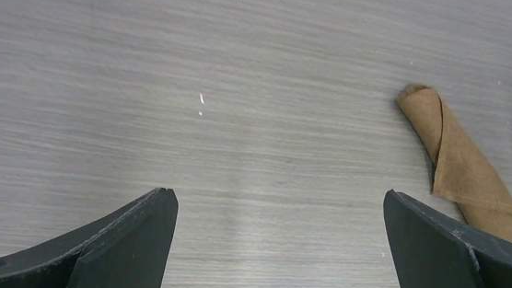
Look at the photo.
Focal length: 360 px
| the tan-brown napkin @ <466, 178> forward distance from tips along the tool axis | 17.3 centimetres |
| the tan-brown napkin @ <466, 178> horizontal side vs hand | right |
